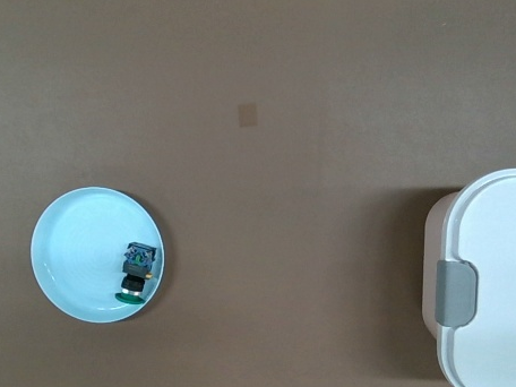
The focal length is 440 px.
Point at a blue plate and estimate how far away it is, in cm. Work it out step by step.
Pixel: (84, 233)
Edge pixels: (97, 188), (97, 321)
Size in the image = 321 - 188 = 133 px
Real size: about 18.3 cm
Depth = focal length * real size / size in the image = 440 * 18.3 / 133 = 60.5 cm
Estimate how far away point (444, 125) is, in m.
0.552
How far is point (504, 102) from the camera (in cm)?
54.3
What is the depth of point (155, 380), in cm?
62.2
